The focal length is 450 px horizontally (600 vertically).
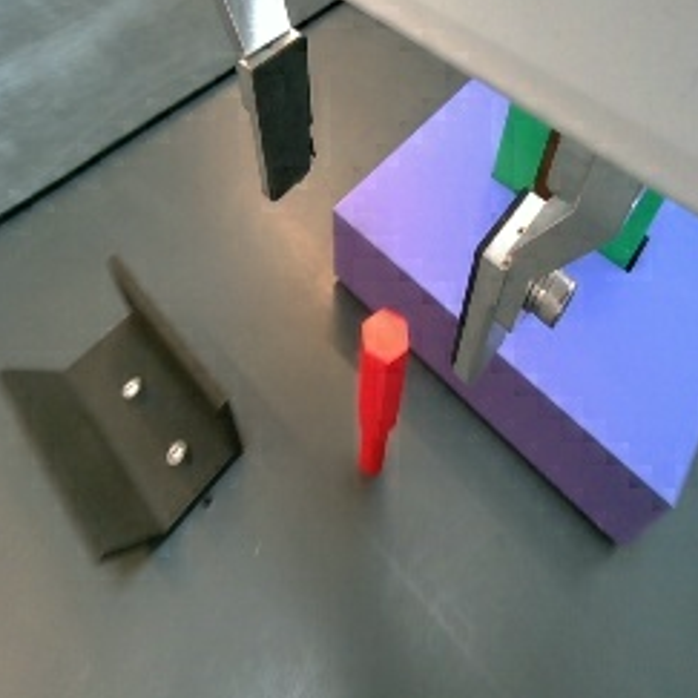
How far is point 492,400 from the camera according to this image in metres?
0.276

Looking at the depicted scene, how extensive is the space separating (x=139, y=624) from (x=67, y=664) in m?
0.036

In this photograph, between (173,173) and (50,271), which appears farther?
(173,173)

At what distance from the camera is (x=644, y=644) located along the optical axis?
23.7 cm

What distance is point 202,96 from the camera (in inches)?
17.77

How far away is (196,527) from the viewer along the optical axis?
260 mm

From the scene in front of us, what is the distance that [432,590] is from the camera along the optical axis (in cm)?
24.7

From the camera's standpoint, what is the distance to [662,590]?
249 millimetres

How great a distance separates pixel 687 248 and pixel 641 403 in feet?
0.359

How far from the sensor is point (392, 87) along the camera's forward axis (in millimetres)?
461

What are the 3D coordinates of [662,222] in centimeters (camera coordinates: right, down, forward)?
(21.1, -6.4, 30.1)

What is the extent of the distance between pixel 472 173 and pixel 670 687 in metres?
0.254

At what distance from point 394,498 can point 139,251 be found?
0.814 feet

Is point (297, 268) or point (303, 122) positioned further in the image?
point (297, 268)

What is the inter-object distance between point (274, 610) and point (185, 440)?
9.6 cm

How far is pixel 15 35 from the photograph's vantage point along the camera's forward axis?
1.208ft

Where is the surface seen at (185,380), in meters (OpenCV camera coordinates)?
(-0.101, 0.015, 0.275)

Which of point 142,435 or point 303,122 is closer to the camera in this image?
point 303,122

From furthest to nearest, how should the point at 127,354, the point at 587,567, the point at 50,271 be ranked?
the point at 50,271 → the point at 127,354 → the point at 587,567

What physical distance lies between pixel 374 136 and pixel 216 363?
0.228 meters

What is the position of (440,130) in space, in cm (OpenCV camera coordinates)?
(7.0, -12.5, 34.3)

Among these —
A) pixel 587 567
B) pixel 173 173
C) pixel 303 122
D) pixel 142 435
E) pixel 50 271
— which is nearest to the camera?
pixel 303 122

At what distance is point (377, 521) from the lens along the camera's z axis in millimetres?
264
